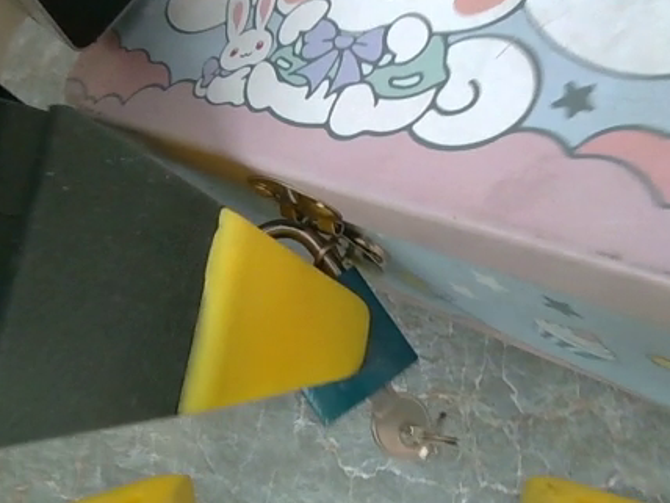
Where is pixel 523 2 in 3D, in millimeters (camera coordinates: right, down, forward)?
(28, -37, 91)

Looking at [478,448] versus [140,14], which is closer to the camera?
[140,14]

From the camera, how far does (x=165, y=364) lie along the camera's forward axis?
100mm

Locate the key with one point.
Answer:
(410, 431)

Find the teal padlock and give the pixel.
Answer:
(370, 365)

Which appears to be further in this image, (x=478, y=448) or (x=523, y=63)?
(x=478, y=448)

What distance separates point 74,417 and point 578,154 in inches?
3.37

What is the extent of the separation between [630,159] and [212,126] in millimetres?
80

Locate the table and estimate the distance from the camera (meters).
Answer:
(586, 456), 0.168 meters

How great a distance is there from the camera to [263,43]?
0.124 m

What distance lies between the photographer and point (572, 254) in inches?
2.91

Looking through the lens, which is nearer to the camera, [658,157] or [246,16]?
[658,157]

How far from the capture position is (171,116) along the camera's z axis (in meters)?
0.131

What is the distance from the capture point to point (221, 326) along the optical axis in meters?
0.102

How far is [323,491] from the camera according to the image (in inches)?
8.08

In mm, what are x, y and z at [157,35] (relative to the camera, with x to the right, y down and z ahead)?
(-41, -50, 146)

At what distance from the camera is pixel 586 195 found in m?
0.075

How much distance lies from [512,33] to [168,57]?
8.2 cm

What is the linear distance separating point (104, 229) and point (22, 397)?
0.098ft

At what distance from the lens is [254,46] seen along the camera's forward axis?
0.126 m
